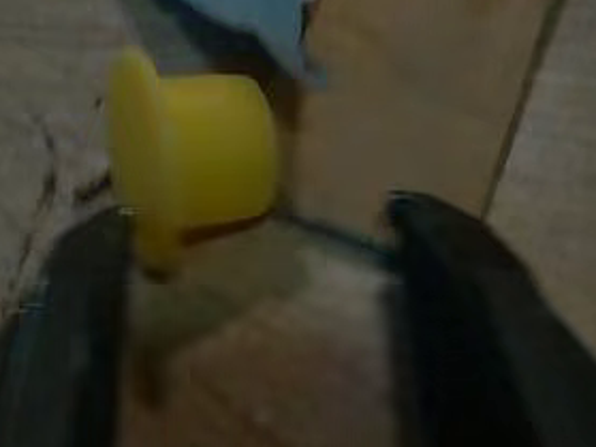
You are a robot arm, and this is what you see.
Input: The cardboard strip seen at [447, 7] is how far from the camera?
Output: 13.9cm
Input: Can you tell how far point [289, 60] is from the camera?
Output: 11.9cm
Input: I'd like the distance from the camera to point [218, 261].
Output: 12.1cm
